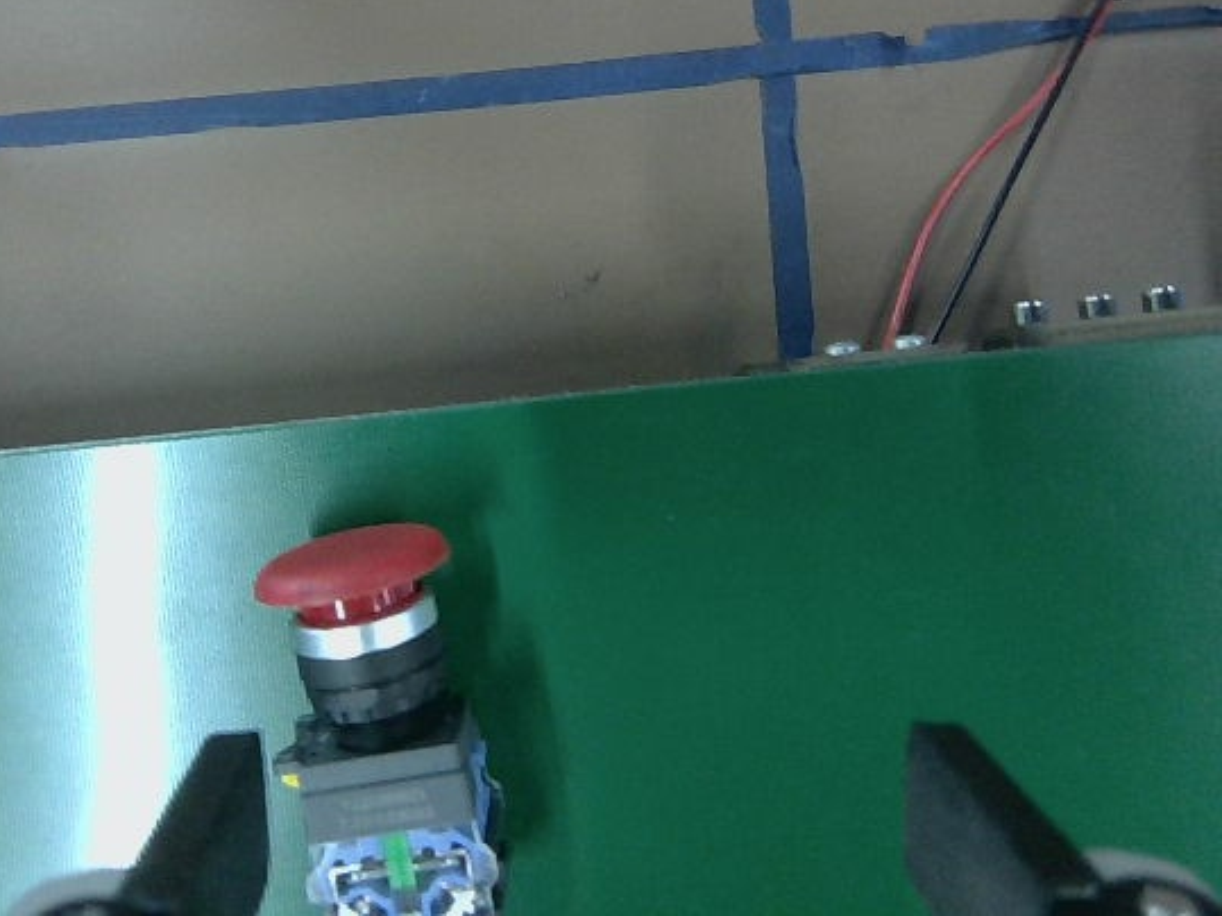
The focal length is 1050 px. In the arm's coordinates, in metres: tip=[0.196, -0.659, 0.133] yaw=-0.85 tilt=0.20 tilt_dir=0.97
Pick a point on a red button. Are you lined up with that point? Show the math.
Red button: pixel (348, 577)
Where the gripper would land: (573, 662)
Gap right in the picture ≈ -0.044 m
Gap up in the picture ≈ 0.021 m
Picture right, in the arm's axes = (cos(yaw), sin(yaw)) = (cos(-0.85), sin(-0.85)) = (0.660, -0.751)
Picture up, in the arm's axes = (-sin(yaw), cos(yaw)) = (0.751, 0.660)
Move = gap right × picture right + gap up × picture up = -0.044 × (0.660, -0.751) + 0.021 × (0.751, 0.660) = (-0.013, 0.047) m
Target = tip + move = (0.196, -0.659) + (-0.013, 0.047) = (0.183, -0.612) m
Length of the move = √((-0.013)² + 0.047²) = 0.049 m
Lined up (within 0.02 m)? 0.049 ≥ 0.02, so no
